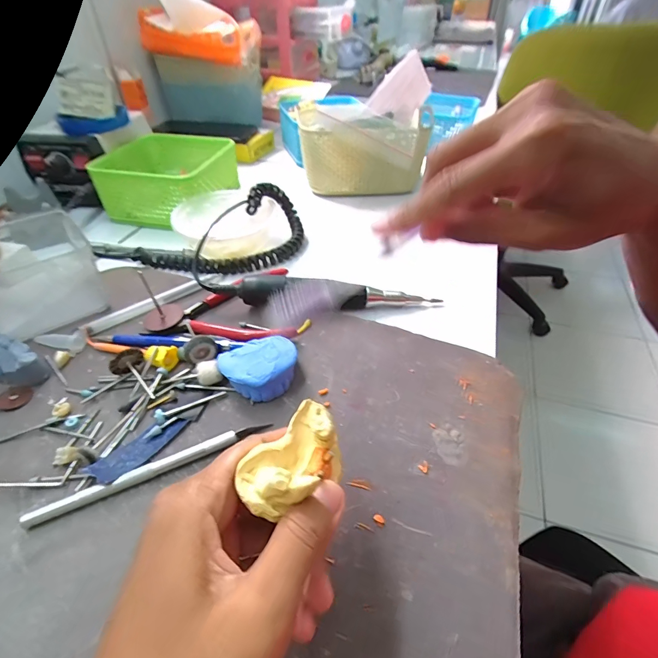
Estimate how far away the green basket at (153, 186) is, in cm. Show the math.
Edges: (102, 207), (235, 145)
Actual span parallel to the image plane ~ 17.7 cm
Span in pixels = sqrt((235 - 102)**2 + (207 - 145)**2) = 147 px
Focal length ~ 380 px
Distance = focal length * actual span / span in pixels = 380 * 17.7 / 147 = 45.8 cm
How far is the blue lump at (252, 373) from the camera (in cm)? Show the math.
Edges: (216, 363), (297, 363)
Actual span parallel to the image plane ~ 5.7 cm
Span in pixels = 297 - 216 = 81 px
Distance = focal length * actual span / span in pixels = 380 * 5.7 / 81 = 26.7 cm
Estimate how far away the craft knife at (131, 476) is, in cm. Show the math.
Edges: (20, 525), (269, 424)
Actual span parallel to the image plane ~ 15.8 cm
Span in pixels = sqrt((269 - 20)**2 + (525 - 424)**2) = 269 px
Distance = focal length * actual span / span in pixels = 380 * 15.8 / 269 = 22.3 cm
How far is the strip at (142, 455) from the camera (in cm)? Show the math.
Edges: (94, 479), (187, 419)
Actual span parallel to the image plane ~ 6.8 cm
Span in pixels = sqrt((187 - 94)**2 + (479 - 419)**2) = 111 px
Distance = focal length * actual span / span in pixels = 380 * 6.8 / 111 = 23.3 cm
